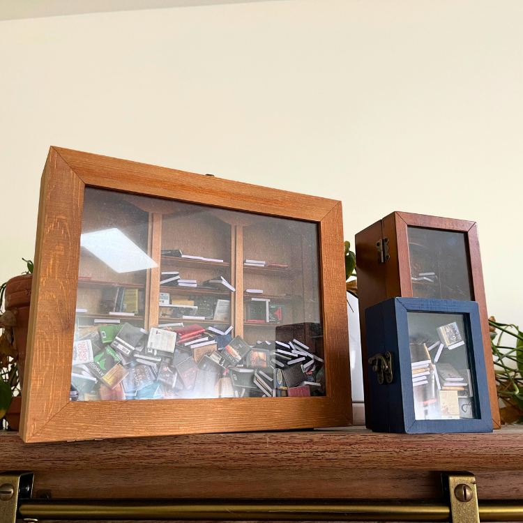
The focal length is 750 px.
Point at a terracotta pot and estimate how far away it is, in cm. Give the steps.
Location: (21, 314)
Edge pixels: (19, 277), (21, 385)
Size in the image = √((21 − 19)² + (385 − 277)²) = 108 px
True size ≈ 8.8 cm
Depth = focal length × true size ÷ size in the image = 750 × 8.8 ÷ 108 = 61.1 cm
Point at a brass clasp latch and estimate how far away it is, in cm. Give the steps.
Location: (383, 367)
Edge pixels: (380, 354), (388, 383)
Size in the image = √((388 − 380)² + (383 − 354)²) = 30 px
True size ≈ 2.4 cm
Depth = focal length × true size ÷ size in the image = 750 × 2.4 ÷ 30 = 60.0 cm
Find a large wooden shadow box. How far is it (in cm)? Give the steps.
Location: (182, 306)
Edge pixels: (34, 286), (346, 328)
Size in the image = √((346 − 34)² + (328 − 286)²) = 315 px
True size ≈ 24.7 cm
Depth = focal length × true size ÷ size in the image = 750 × 24.7 ÷ 315 = 58.8 cm
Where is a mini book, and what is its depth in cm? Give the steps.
Location: (130, 339)
Edge pixels: (111, 346), (146, 331)
Size in the image = √((146 − 111)² + (346 − 331)²) = 38 px
True size ≈ 2.9 cm
Depth = focal length × true size ÷ size in the image = 750 × 2.9 ÷ 38 = 57.2 cm
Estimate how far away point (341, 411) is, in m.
0.63
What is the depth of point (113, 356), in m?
0.56
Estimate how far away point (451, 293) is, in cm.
68.5
